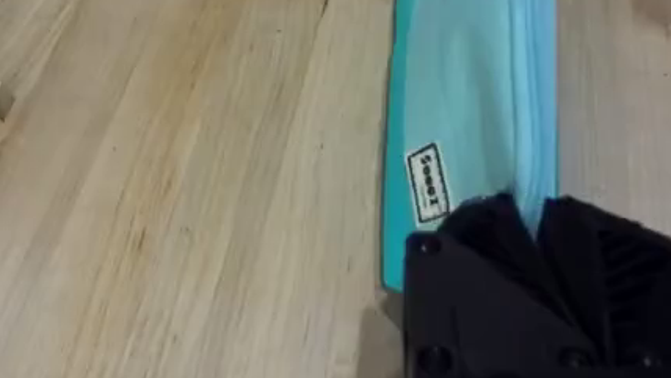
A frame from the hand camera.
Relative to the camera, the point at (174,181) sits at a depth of 29.4 centimeters.
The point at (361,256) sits 27.6 centimeters from the camera.
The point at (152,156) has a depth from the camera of 30.0 centimeters.
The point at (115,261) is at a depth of 27.8 centimeters.
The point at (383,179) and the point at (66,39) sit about 19.3 centimeters from each other.
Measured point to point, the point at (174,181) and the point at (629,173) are 23.7 centimeters apart.
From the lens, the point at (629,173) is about 29.3 centimeters away.
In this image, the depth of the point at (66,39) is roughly 33.0 centimeters.
